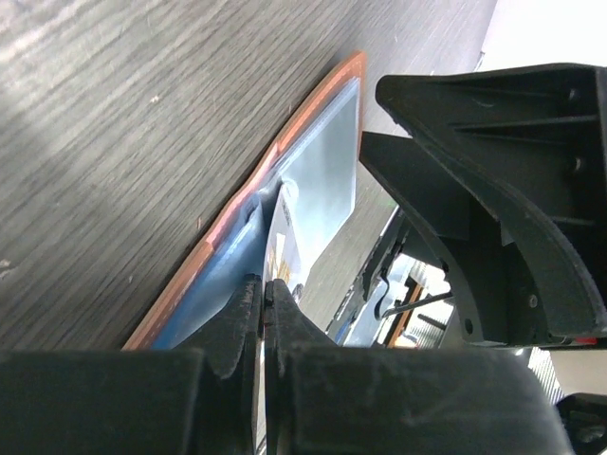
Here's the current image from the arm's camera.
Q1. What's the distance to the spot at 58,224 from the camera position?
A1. Approximately 7.6 centimetres.

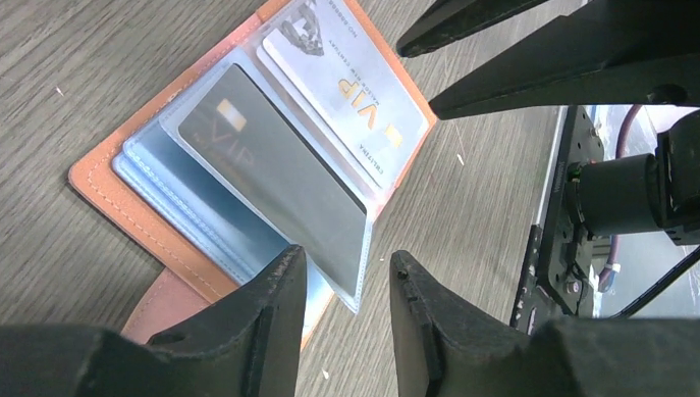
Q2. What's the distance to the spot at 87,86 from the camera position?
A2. Approximately 13.9 centimetres.

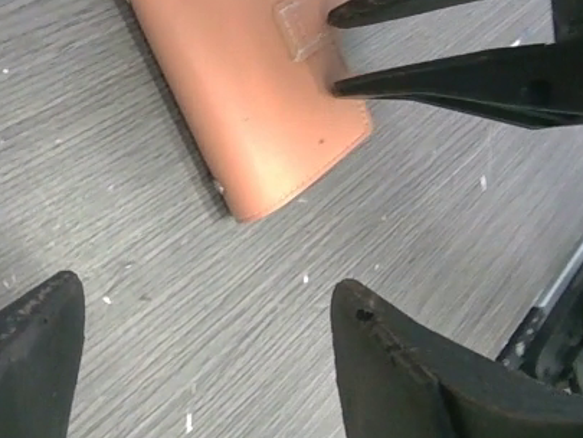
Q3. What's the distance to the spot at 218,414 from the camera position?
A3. Approximately 23.2 centimetres.

